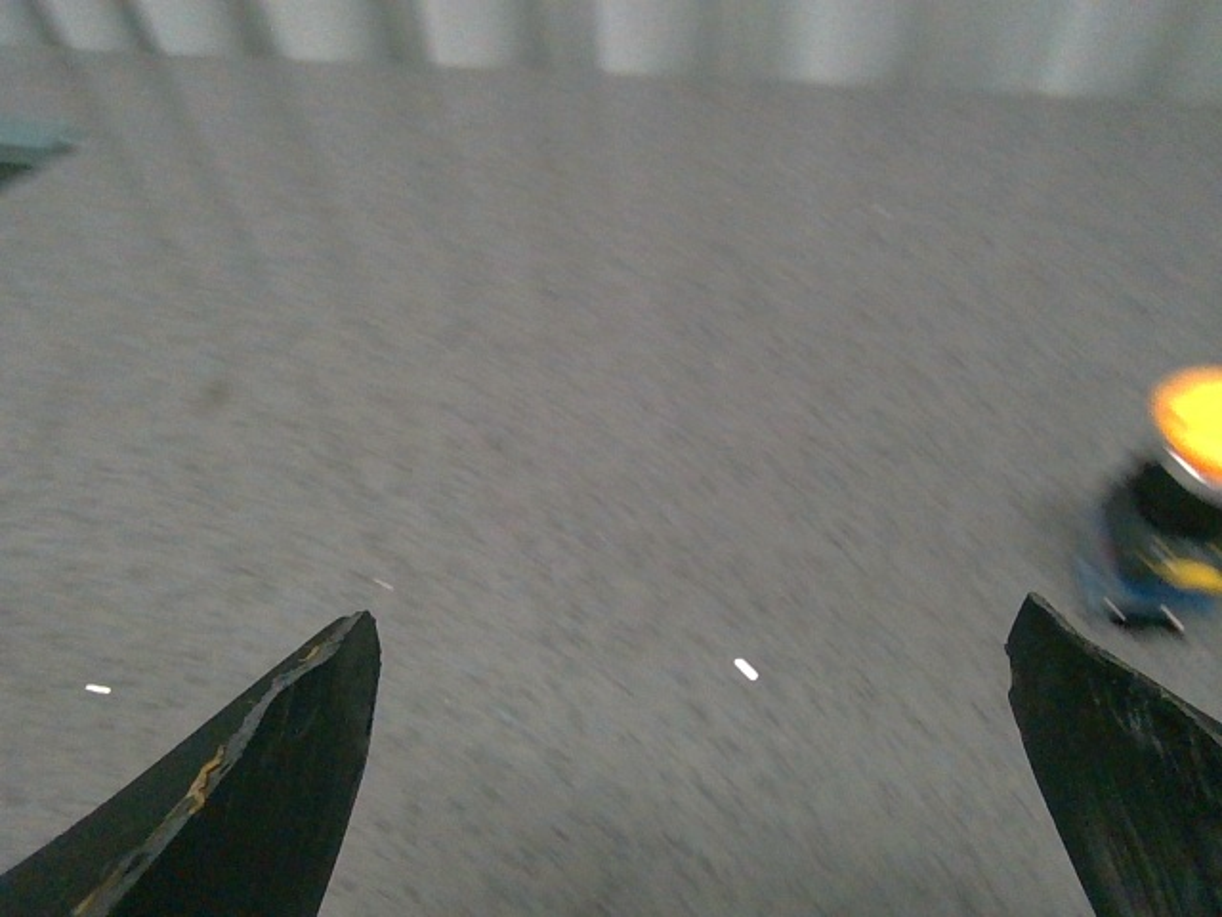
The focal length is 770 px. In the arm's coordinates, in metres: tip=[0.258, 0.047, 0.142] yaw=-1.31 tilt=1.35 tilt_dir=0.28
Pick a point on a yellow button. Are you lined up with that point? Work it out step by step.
Yellow button: at (1186, 402)
Going straight down, the gripper lands: below the image
Gap right in the image ≈ 0.143 m
Gap up in the image ≈ 0.101 m
Image right, in the arm's axes = (cos(yaw), sin(yaw)) = (cos(-1.31), sin(-1.31)) = (0.258, -0.966)
Image up, in the arm's axes = (-sin(yaw), cos(yaw)) = (0.966, 0.258)
Move = gap right × image right + gap up × image up = 0.143 × (0.258, -0.966) + 0.101 × (0.966, 0.258) = (0.134, -0.112) m
Target = tip + move = (0.258, 0.047) + (0.134, -0.112) = (0.392, -0.065) m
Length of the move = √(0.134² + (-0.112)²) = 0.175 m
Lined up (within 0.02 m)? 0.175 ≥ 0.02, so no
